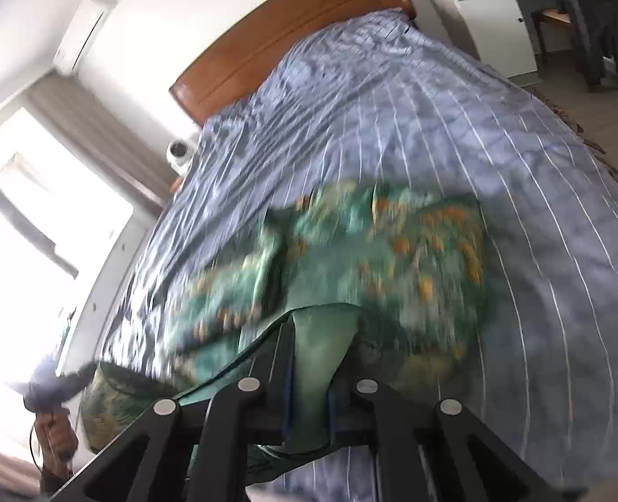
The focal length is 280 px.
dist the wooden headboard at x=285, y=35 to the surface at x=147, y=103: 54.5 inches
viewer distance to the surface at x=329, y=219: 16.9 inches
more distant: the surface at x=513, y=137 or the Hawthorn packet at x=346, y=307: No Hawthorn packet in this image
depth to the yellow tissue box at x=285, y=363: No yellow tissue box in this image
